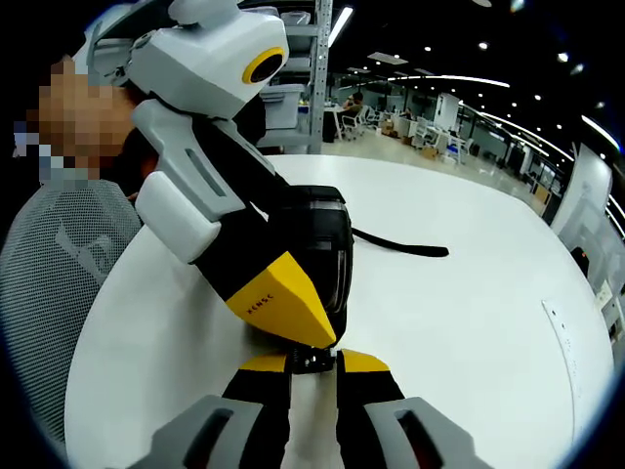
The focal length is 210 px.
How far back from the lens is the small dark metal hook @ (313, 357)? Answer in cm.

11.3

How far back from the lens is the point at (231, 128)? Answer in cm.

11.9

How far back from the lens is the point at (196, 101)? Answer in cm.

6.4

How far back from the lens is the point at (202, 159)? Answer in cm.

7.3

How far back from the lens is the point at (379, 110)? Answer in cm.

425.9

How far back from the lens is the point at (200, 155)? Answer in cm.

7.3

